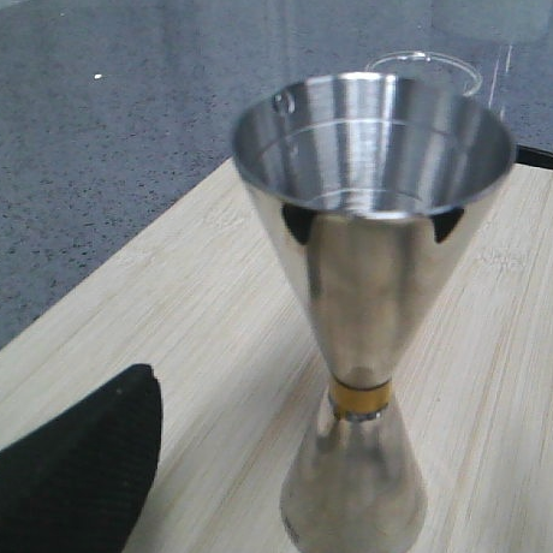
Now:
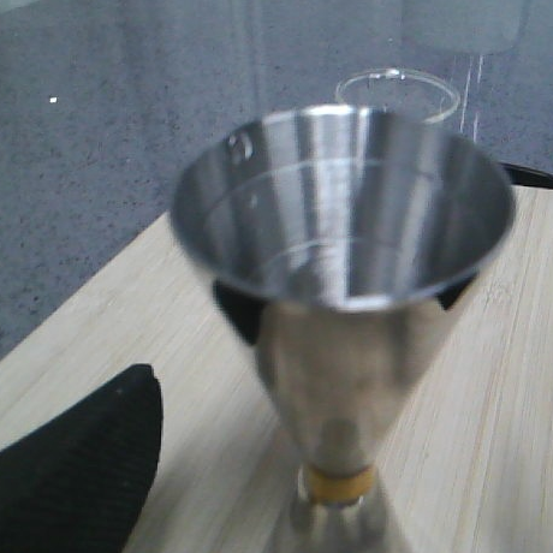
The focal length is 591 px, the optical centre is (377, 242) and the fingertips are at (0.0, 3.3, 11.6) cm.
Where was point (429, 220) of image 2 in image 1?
[441, 171]
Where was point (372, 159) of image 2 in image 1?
[396, 120]
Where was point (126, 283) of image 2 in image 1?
[168, 241]
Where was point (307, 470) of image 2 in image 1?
[333, 385]
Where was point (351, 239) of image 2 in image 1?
[376, 189]
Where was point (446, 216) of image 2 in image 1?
[455, 166]
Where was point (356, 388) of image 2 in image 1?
[379, 295]
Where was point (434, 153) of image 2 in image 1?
[448, 113]
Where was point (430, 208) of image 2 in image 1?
[443, 160]
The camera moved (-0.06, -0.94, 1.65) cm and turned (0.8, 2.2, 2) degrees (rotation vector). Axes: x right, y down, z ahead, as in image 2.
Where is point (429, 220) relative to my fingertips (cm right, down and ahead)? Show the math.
In image 1: (441, 171)
Lens distortion: small
Corrected for the turn = (441, 171) rotated by (-0.8, -2.2, -2) degrees = (416, 178)
Shift in y = 178 - 220 = -42 px
Pixels from centre = 178 - 242 = -64 px
Depth = (focal length * move down - pixels from centre * move ahead) / shift = (591 * (-0.94) - (-64) * 1.65) / (-42) = (-555.54 - (-105.6)) / (-42) = -449.94 / (-42) = 10.7 cm
Right of the camera = (x - centre x) * depth / focal length = (429 - 377) * 10.7 / 591 = 0.9 cm
Down from the camera = (y - centre y) * depth / focal length = (220 - 242) * 10.7 / 591 = -0.4 cm
Offset = (right, down, depth) - fingertips = (0.9, -0.4, 10.7) - (0.0, 3.3, 11.6) = (0.9, -3.7, -0.9) cm
Between the fingers? no
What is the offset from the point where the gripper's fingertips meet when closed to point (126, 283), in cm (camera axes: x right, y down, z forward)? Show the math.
In image 1: (168, 241)
Lens distortion: small
Corrected for the turn = (168, 241) rotated by (-0.8, -2.2, -2) degrees = (142, 257)
Shift in y = 257 - 283 = -26 px
Pixels from centre = 257 - 242 = 15 px
Depth = (focal length * move down - pixels from centre * move ahead) / shift = (591 * (-0.94) - 15 * 1.65) / (-26) = (-555.54 - 24.75) / (-26) = -580.29 / (-26) = 22.3 cm
Right of the camera = (x - centre x) * depth / focal length = (126 - 377) * 22.3 / 591 = -9.5 cm
Down from the camera = (y - centre y) * depth / focal length = (283 - 242) * 22.3 / 591 = 1.5 cm
Offset = (right, down, depth) - fingertips = (-9.5, 1.5, 22.3) - (0.0, 3.3, 11.6) = (-9.5, -1.8, 10.7) cm
Between the fingers? no
